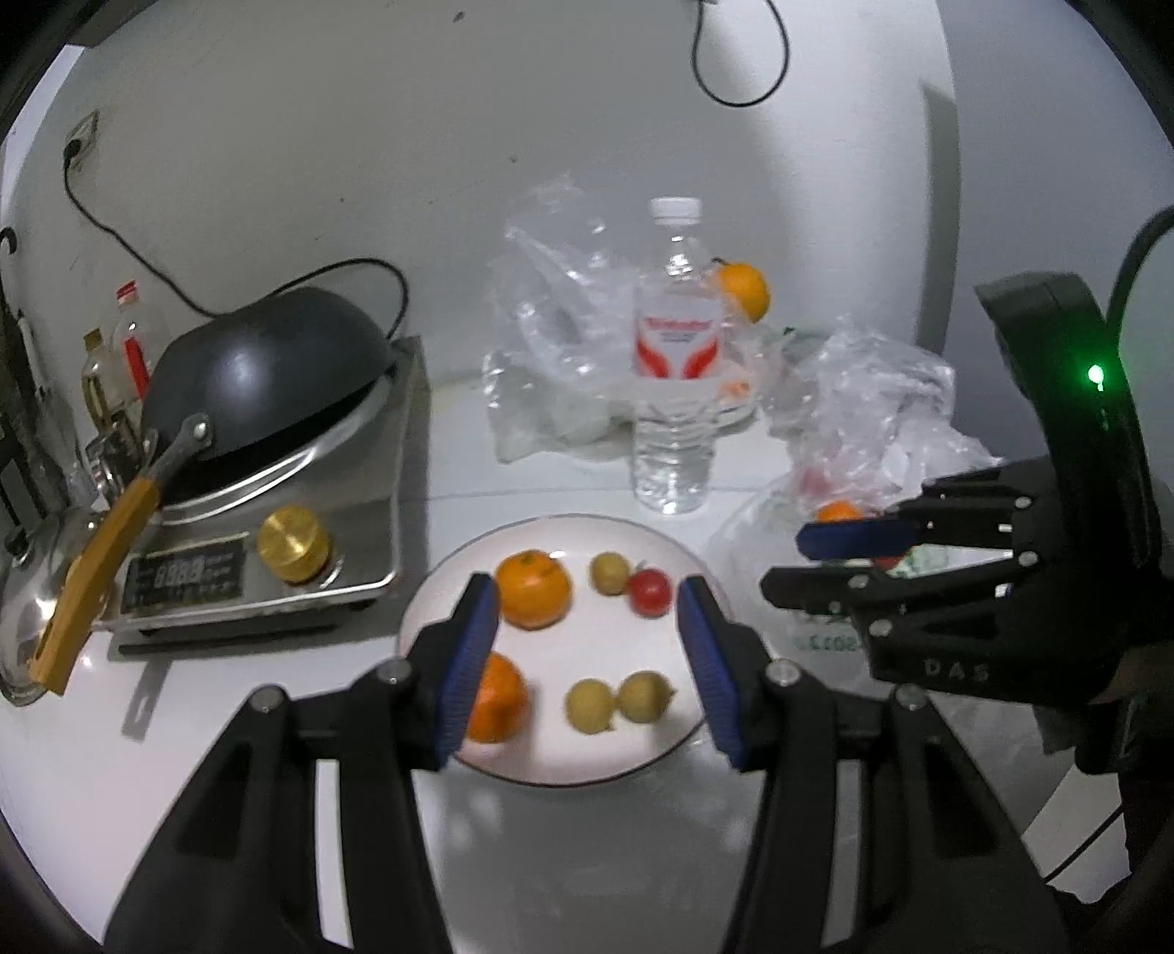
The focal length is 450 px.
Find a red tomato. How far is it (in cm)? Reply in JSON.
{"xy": [650, 591], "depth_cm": 24.5}
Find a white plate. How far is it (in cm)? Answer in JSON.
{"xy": [601, 641], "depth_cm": 24.3}
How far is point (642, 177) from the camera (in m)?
0.518
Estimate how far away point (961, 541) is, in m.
0.135
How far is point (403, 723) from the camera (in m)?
0.066
